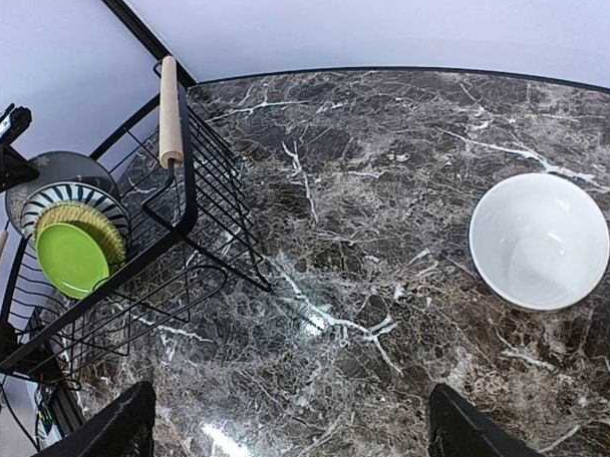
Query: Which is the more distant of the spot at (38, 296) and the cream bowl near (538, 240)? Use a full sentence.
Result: In this photo, of the spot at (38, 296) and the cream bowl near (538, 240), the more distant one is the spot at (38, 296).
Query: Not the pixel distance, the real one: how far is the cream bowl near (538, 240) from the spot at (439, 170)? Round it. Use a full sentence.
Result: As the crow flies, the cream bowl near (538, 240) to the spot at (439, 170) is 14 centimetres.
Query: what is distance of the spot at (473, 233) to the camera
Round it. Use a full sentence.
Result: Measured from the camera, the spot at (473, 233) is 24 centimetres away.
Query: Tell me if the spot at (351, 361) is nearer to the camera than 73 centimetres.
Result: Yes
